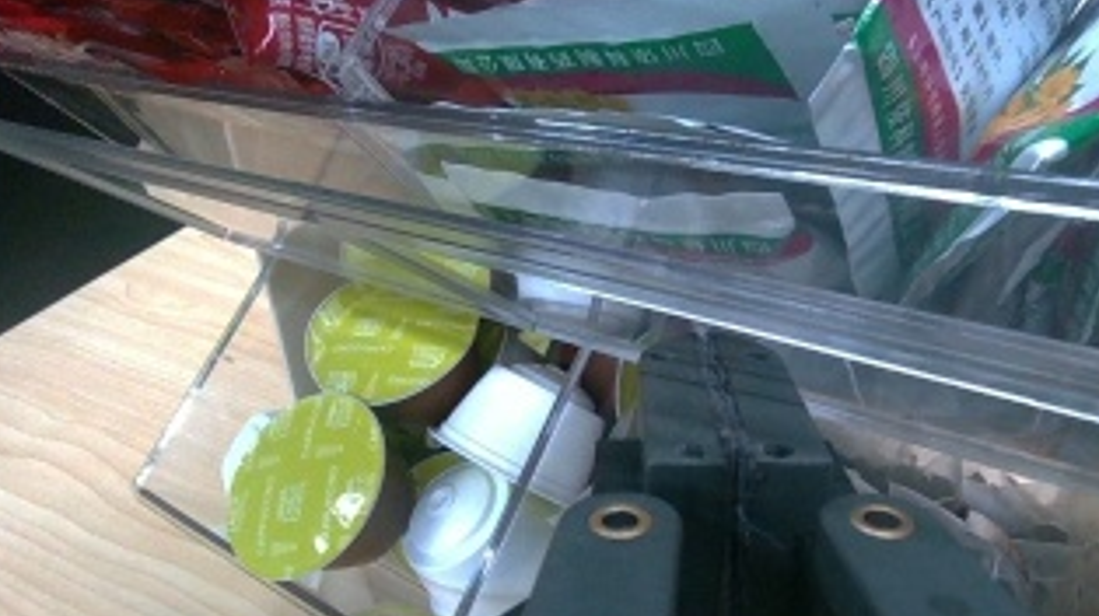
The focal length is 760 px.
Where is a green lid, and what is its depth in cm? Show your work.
Position in the image: (309, 481)
Endpoints: (262, 576), (349, 401)
Size in the image = sqrt((349 - 262)^2 + (576 - 401)^2) = 195 px
Real size ≈ 5.1 cm
Depth = focal length * real size / size in the image = 760 * 5.1 / 195 = 19.9 cm
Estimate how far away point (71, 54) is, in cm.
14.1
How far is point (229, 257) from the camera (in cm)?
51.0
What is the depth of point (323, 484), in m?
0.205
